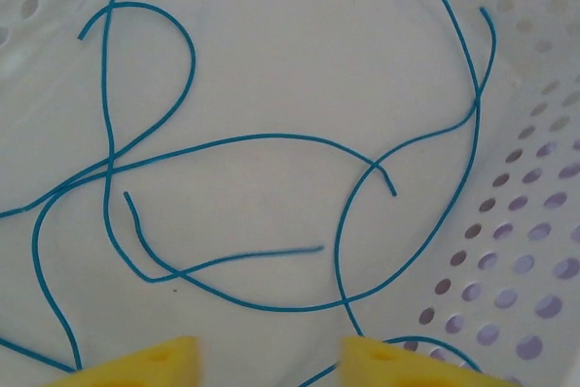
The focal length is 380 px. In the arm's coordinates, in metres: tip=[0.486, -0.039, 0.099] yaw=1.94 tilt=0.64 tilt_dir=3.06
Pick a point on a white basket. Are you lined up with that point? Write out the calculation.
White basket: at (352, 61)
Spot straight below the gripper: (216, 314)
Error right in the image ≈ 0.065 m
Error up in the image ≈ 0.118 m
Image right, in the arm's axes = (cos(yaw), sin(yaw)) = (cos(1.94), sin(1.94)) = (-0.361, 0.933)
Image up, in the arm's axes = (-sin(yaw), cos(yaw)) = (-0.933, -0.361)
Move = error right × image right + error up × image up = 0.065 × (-0.361, 0.933) + 0.118 × (-0.933, -0.361) = (-0.134, 0.018) m
Goal = tip + move = (0.486, -0.039) + (-0.134, 0.018) = (0.352, -0.021) m
Length of the move = √((-0.134)² + 0.018²) = 0.135 m
Lined up (within 0.02 m)? 0.135 ≥ 0.02, so no
